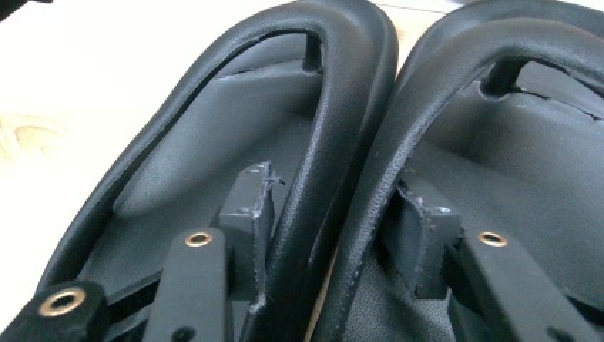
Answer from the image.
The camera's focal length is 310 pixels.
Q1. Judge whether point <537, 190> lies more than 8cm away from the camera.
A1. Yes

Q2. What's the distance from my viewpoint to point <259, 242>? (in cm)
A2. Roughly 7.2cm

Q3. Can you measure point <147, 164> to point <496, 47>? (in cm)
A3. Roughly 13.7cm

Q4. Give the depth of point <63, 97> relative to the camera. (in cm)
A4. Roughly 22.8cm

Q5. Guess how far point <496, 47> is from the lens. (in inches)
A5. Roughly 3.1in

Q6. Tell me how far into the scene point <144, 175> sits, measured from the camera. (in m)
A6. Roughly 0.138m

